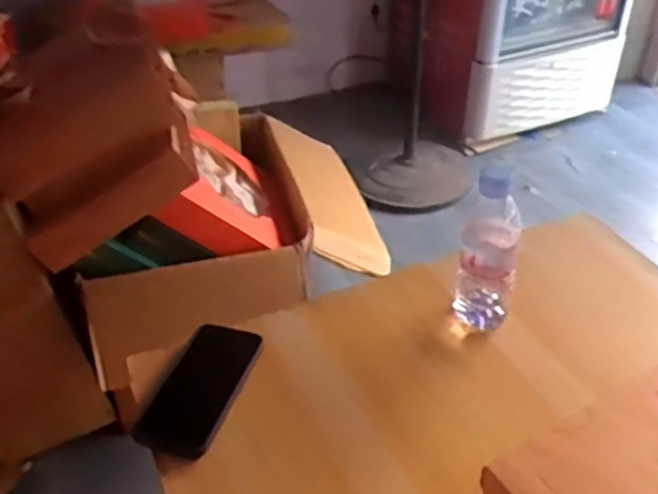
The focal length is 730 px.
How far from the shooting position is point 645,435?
0.581 m

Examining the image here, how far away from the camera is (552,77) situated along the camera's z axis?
101.19 inches

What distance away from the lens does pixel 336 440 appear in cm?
69.7

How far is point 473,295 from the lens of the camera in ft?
2.573

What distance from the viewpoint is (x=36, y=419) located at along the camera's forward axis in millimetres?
1460

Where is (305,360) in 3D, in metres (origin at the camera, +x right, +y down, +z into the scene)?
(-0.023, 0.112, 0.725)

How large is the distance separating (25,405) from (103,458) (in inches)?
7.55

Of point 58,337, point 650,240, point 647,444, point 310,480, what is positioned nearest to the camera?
point 647,444

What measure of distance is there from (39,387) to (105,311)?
0.222 m

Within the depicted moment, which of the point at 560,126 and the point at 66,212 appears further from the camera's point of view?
the point at 560,126

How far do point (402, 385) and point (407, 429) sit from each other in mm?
44

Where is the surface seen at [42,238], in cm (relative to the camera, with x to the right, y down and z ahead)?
(-48.1, -1.5, 123.9)

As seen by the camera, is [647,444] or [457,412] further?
[457,412]

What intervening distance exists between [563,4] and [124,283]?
1813 mm

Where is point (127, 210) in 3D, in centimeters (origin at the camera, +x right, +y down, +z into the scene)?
(-33.1, -5.9, 121.0)

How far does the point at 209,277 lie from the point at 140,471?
46.7 centimetres

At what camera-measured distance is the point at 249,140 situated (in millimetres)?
1796

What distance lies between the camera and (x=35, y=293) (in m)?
1.308

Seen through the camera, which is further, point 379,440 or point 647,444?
point 379,440

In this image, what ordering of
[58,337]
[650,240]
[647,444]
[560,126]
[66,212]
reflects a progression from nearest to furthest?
[647,444] → [66,212] → [58,337] → [650,240] → [560,126]

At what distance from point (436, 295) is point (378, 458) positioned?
19.3 cm

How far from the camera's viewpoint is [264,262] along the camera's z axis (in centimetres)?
139.0

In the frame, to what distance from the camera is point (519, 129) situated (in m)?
2.561
